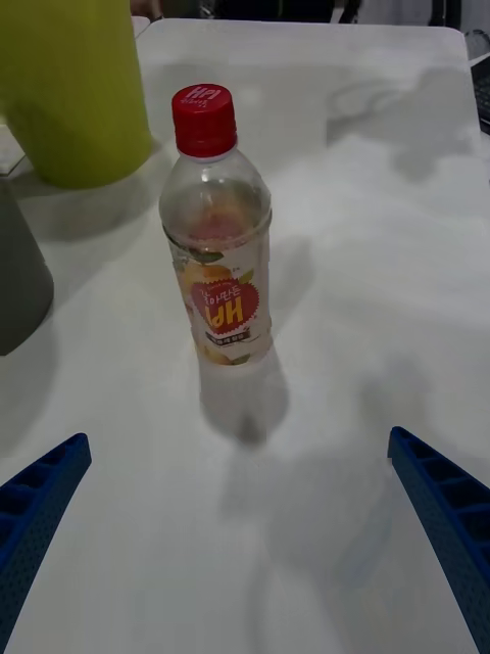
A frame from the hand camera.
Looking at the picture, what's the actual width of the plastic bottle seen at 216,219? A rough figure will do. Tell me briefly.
In reality, the plastic bottle seen at 216,219 is 0.06 meters wide.
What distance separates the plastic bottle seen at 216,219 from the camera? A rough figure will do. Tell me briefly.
The plastic bottle seen at 216,219 appears at a camera distance of 0.22 meters.
